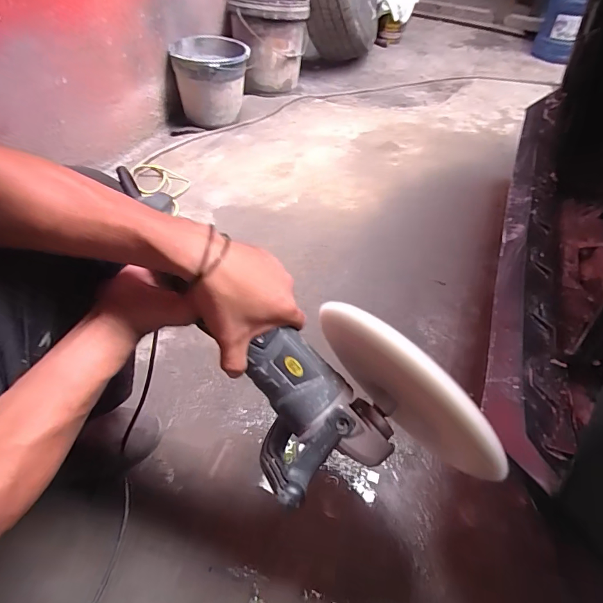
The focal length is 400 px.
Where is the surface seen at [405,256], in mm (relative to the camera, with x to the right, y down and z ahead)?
(279, -121, 1077)

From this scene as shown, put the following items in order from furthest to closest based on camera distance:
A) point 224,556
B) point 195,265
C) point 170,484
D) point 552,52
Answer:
point 552,52 → point 170,484 → point 224,556 → point 195,265

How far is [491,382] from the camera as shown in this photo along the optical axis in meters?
0.527

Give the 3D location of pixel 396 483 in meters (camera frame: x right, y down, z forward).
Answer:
(0.163, 0.311, 0.686)

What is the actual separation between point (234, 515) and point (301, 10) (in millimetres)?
1751

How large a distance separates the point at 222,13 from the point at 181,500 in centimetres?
173.8

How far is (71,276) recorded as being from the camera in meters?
0.426

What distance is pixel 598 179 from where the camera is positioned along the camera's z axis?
0.791m

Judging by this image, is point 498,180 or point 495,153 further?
point 495,153

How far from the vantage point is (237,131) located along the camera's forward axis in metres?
1.482

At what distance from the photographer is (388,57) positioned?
7.532ft

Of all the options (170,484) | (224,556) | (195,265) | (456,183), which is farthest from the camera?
(456,183)

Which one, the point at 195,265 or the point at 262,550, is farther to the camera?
the point at 262,550

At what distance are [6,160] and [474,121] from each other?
1.739 m

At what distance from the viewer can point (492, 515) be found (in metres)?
0.658

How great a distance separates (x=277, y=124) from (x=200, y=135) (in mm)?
299

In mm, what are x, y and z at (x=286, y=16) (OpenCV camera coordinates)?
(-58, -1100, 1561)

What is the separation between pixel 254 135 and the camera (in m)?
1.497

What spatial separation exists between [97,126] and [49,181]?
103.3 centimetres

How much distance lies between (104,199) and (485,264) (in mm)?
957

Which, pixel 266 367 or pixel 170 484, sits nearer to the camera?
pixel 266 367

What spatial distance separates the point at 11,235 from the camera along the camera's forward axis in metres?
0.362

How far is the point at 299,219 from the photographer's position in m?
1.165
